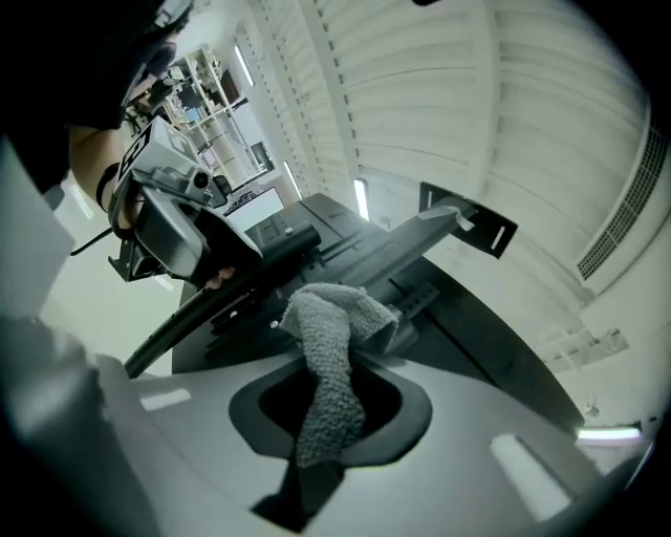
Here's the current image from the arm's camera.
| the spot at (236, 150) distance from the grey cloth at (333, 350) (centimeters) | 518 |
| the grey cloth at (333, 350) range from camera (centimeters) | 8 |
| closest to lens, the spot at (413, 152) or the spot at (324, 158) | spot at (413, 152) |
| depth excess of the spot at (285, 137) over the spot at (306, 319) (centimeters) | 352 |
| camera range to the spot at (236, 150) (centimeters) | 322 |
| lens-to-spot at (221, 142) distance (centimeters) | 290 |
